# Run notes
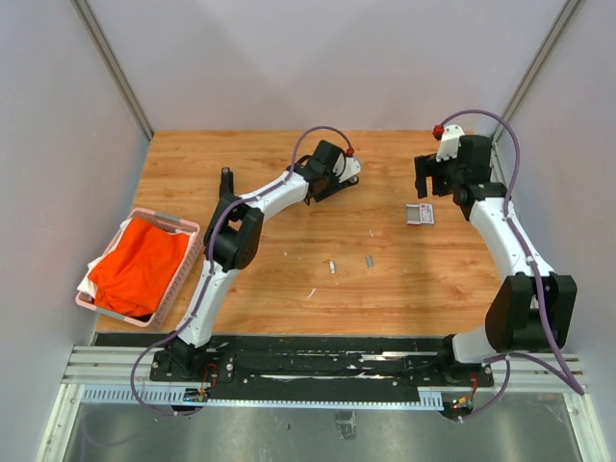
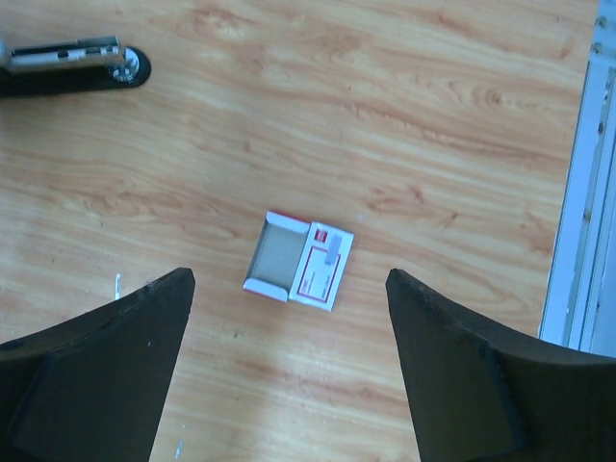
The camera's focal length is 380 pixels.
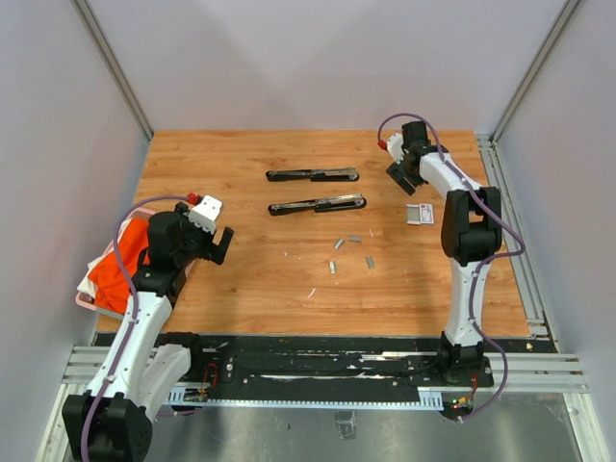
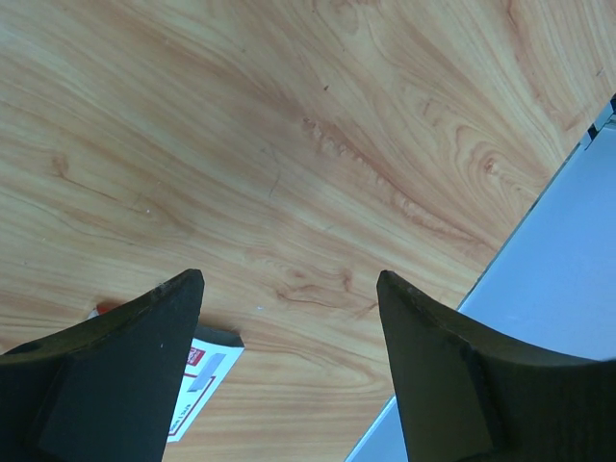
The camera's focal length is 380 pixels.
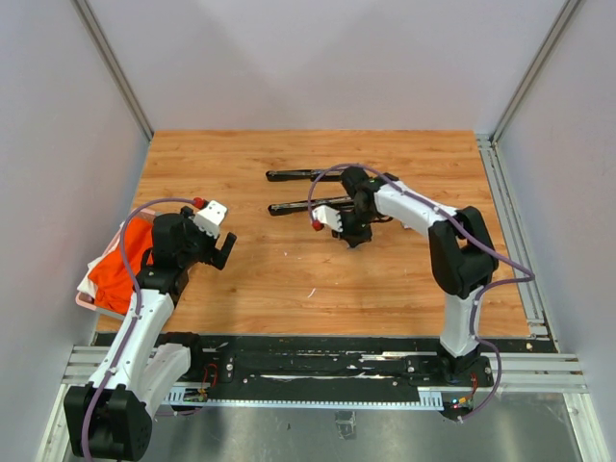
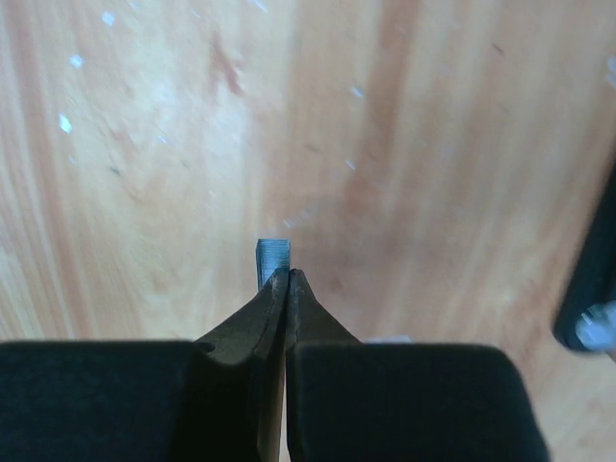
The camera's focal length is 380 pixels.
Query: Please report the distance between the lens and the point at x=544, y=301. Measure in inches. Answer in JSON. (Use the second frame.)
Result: {"estimate_in": 13.6}
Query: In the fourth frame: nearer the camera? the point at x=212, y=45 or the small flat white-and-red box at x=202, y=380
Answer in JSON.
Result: {"estimate": "point at x=212, y=45"}
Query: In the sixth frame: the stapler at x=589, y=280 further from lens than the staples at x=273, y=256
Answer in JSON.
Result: {"estimate": true}
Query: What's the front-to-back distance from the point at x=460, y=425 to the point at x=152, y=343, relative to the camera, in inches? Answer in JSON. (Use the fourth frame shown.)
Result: {"estimate_in": 1.1}
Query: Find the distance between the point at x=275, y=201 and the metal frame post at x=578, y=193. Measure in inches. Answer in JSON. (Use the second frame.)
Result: {"estimate_in": 11.9}
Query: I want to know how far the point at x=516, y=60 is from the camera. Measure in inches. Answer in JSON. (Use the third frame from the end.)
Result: {"estimate_in": 8.6}
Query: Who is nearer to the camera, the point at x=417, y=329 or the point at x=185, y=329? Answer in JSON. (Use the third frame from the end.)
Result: {"estimate": "point at x=417, y=329"}
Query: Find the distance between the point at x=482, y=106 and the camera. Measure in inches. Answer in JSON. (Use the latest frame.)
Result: {"estimate_in": 5.8}
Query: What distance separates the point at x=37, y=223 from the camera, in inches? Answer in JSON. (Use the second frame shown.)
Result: {"estimate_in": 12.4}
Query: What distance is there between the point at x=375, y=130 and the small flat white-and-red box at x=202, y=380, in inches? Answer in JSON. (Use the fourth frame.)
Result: {"estimate_in": 6.2}
